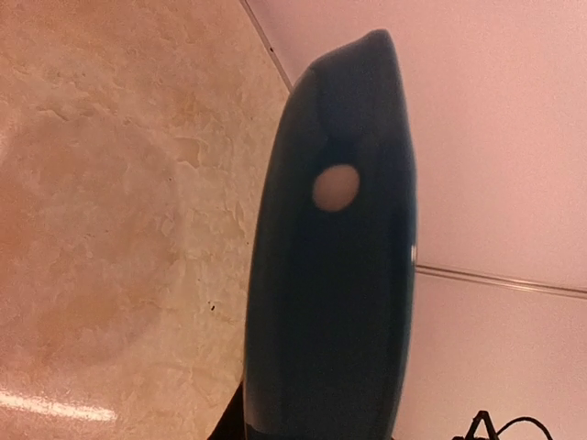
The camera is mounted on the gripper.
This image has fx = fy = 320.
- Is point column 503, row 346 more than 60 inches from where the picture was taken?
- No.
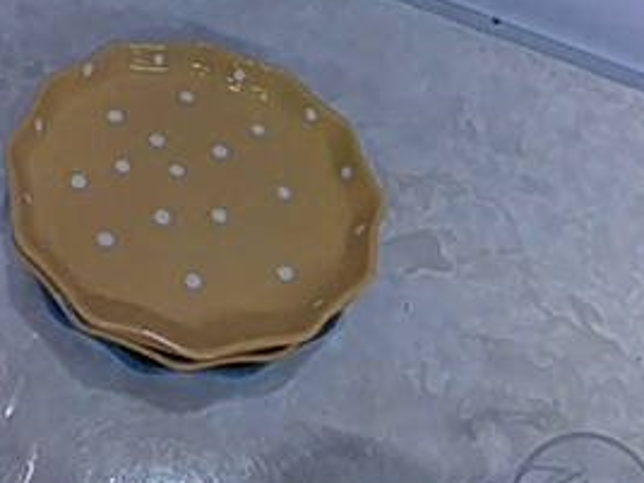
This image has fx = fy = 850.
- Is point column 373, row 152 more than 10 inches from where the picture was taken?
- Yes.
